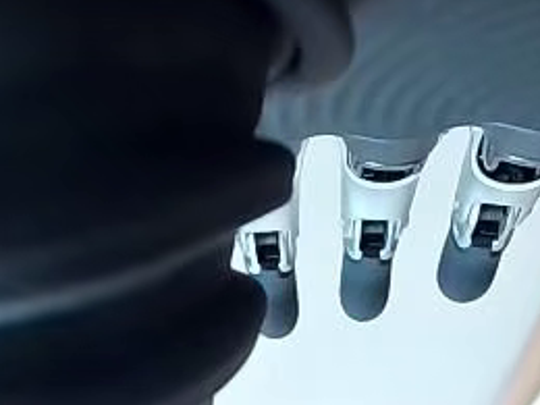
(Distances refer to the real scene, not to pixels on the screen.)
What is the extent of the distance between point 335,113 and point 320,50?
32 millimetres

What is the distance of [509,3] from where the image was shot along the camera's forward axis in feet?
0.255

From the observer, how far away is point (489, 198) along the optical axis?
0.157 m

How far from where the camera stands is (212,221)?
0.063m

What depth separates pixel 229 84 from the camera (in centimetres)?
6.1

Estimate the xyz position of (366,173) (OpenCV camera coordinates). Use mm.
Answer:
(23, -6, 155)

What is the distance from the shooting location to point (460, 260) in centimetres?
17.3

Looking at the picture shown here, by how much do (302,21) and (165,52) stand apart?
17 mm

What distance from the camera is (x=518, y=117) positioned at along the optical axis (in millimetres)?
105

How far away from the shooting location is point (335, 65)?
2.98 inches

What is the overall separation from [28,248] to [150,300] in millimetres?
14

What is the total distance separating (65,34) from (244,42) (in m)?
0.017

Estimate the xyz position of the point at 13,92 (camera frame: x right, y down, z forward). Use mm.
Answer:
(-19, -8, 50)

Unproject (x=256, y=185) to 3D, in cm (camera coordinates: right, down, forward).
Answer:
(-0.1, -0.2, 6.8)

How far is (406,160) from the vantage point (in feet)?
0.475

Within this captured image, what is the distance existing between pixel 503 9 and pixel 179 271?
4.9 cm

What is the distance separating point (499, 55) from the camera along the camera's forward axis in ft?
0.287
